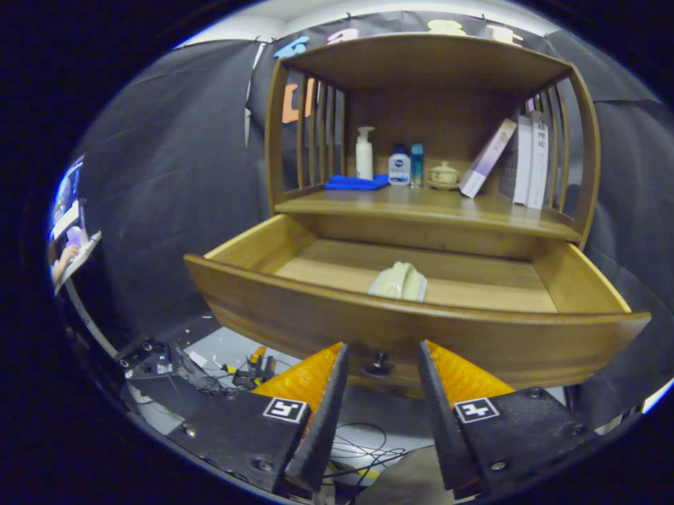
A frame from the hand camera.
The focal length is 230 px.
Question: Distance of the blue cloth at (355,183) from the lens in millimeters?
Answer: About 560 mm.

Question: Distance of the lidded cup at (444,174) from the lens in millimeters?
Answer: About 491 mm.

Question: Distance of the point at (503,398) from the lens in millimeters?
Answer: About 52 mm.

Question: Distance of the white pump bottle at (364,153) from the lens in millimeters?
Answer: About 558 mm.

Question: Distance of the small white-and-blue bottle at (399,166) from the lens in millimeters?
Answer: About 567 mm.

